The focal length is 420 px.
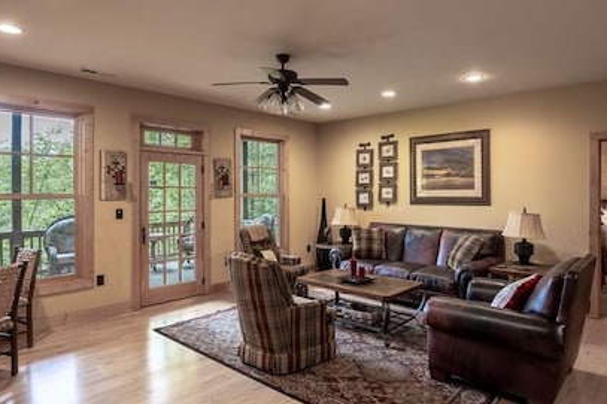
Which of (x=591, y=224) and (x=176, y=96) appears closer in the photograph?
(x=591, y=224)

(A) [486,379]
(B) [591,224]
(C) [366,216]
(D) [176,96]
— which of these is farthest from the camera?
(C) [366,216]

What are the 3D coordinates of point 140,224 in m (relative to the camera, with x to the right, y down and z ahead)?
(-1.89, 0.26, 5.20)

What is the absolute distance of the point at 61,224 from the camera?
472 cm

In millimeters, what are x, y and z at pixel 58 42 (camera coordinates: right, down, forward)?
(-1960, -1296, 3614)

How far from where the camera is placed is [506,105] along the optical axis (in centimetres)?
508

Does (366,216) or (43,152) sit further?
(366,216)

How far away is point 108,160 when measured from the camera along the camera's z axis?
4.90 m

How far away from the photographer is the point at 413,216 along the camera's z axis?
608 centimetres

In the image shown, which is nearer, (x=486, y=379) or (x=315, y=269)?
(x=486, y=379)

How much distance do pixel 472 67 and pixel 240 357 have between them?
3.39 meters

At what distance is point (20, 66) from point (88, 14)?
1831mm

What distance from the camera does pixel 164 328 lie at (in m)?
4.39

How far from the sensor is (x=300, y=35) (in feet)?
10.7

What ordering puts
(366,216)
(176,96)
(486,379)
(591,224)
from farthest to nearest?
(366,216), (176,96), (591,224), (486,379)

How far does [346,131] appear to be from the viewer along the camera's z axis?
690 cm

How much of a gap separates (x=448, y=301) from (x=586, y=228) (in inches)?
106

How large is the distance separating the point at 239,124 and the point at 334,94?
161cm

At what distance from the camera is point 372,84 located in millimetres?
4688

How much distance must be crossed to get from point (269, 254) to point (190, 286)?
111cm

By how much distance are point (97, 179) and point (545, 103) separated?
5162 mm

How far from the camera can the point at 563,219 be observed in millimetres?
4644

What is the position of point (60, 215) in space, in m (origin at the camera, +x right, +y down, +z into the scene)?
(-2.53, 0.14, 4.72)
